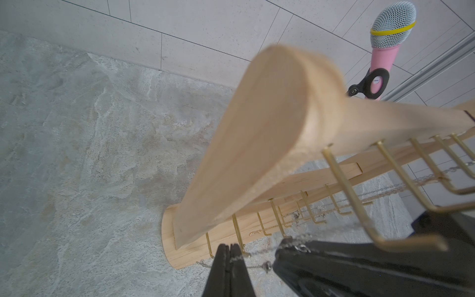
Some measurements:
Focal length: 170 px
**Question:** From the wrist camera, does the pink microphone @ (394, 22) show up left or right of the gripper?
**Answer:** right

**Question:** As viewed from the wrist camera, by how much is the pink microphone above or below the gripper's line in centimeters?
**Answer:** up by 14.1

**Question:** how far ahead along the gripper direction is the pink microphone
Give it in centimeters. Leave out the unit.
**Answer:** 23.2

